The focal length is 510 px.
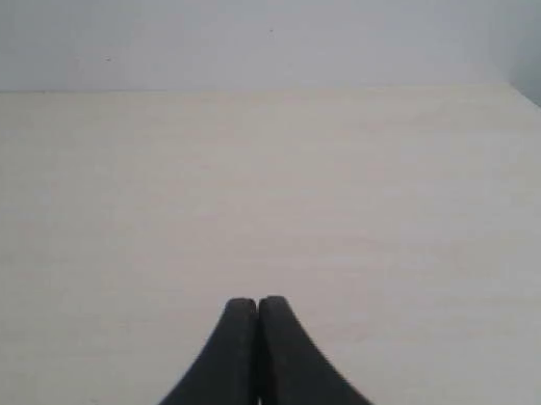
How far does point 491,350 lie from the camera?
34.8 cm

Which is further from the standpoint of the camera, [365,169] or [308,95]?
[308,95]

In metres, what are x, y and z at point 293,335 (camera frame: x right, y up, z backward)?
(0.004, -0.025, -0.097)

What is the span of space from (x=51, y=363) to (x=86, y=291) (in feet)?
0.211

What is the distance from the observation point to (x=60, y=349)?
334 mm

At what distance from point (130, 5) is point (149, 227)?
1.063 feet

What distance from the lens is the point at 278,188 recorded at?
1.640 feet

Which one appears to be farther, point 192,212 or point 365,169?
point 365,169

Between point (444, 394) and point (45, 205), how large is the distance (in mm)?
360

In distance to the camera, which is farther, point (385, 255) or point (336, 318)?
point (385, 255)

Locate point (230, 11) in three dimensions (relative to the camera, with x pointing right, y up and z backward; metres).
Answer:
(-0.050, 0.238, -0.637)

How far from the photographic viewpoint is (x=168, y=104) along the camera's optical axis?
0.654 meters

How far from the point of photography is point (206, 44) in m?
0.657

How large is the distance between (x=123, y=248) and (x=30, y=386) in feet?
0.436

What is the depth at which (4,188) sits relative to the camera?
0.481 m

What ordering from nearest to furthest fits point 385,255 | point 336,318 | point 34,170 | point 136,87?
point 336,318 < point 385,255 < point 34,170 < point 136,87

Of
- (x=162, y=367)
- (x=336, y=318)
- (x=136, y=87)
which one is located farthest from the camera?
(x=136, y=87)

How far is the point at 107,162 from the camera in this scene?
528 mm

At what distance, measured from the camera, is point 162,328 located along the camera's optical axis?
13.81 inches

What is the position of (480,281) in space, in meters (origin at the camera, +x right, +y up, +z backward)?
(0.159, -0.060, -0.401)

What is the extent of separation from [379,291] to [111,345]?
0.194 metres

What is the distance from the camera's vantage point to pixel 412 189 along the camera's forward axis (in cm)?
50.7

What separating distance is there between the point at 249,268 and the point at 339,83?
1.290ft
